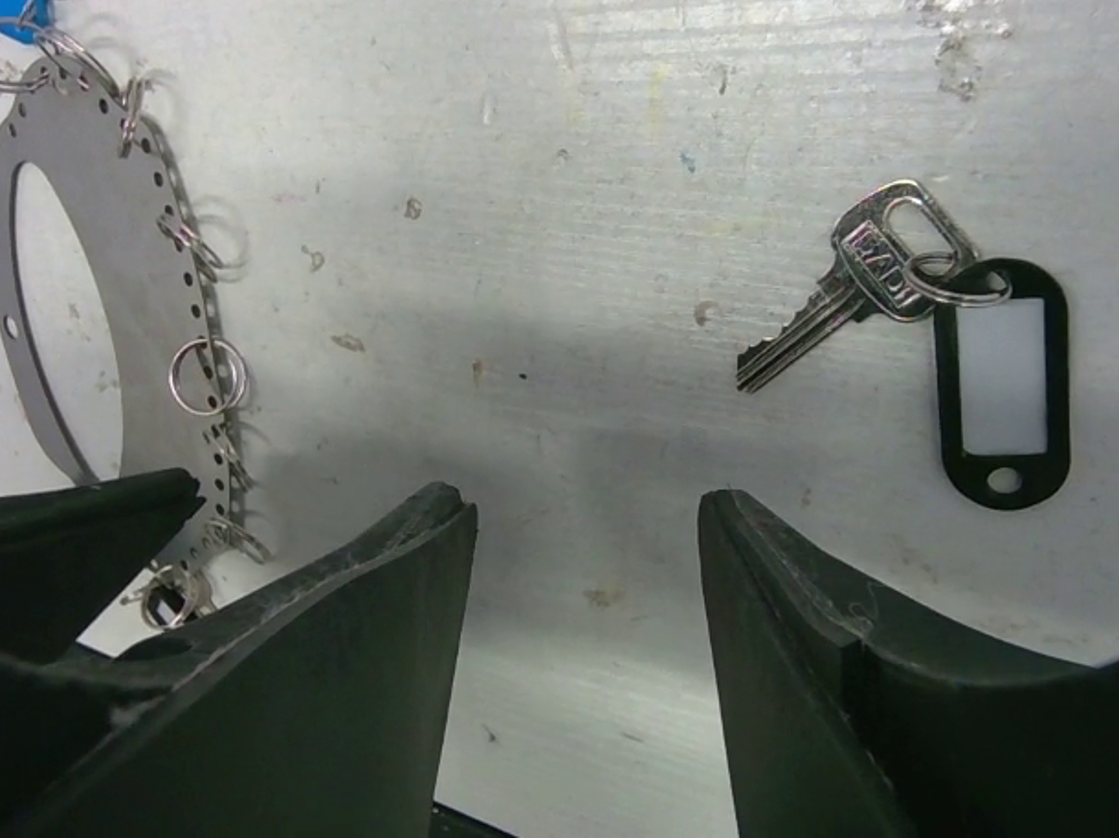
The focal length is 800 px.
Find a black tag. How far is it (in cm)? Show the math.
Location: (1006, 475)
Edges: (1001, 259), (1001, 508)
Size in the image = 508 - 259 = 249 px
True size: about 4.8 cm
Distance = focal length * true size / size in the image = 800 * 4.8 / 249 = 15.4 cm
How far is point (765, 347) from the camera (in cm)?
16.6
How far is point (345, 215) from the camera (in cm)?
20.4
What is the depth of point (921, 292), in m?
0.15
